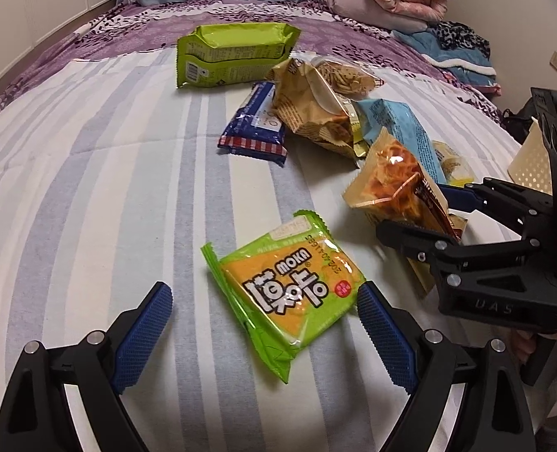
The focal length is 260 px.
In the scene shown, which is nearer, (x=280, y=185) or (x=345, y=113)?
(x=345, y=113)

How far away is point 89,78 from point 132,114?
25.9cm

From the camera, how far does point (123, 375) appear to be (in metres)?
0.061

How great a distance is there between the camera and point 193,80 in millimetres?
260

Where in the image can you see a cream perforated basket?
(534,160)

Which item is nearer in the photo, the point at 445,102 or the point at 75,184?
the point at 75,184

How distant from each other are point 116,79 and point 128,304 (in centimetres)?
36.7

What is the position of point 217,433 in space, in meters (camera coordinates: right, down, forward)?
(-0.027, 0.102, 0.091)

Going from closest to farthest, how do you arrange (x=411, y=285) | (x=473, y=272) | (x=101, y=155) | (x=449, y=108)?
(x=473, y=272) < (x=411, y=285) < (x=101, y=155) < (x=449, y=108)

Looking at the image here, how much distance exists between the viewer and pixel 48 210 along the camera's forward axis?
0.462ft

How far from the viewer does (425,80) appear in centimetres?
63.7

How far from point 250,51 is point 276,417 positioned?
32.1cm

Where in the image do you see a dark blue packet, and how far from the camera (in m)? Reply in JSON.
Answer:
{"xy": [257, 127], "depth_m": 0.194}

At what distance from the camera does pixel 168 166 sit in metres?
0.182

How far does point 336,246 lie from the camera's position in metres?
0.138

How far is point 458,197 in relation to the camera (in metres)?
0.161

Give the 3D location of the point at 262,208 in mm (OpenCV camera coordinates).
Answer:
(-11, -12, 174)

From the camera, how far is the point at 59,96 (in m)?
0.260

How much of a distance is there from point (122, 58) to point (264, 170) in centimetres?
55.6
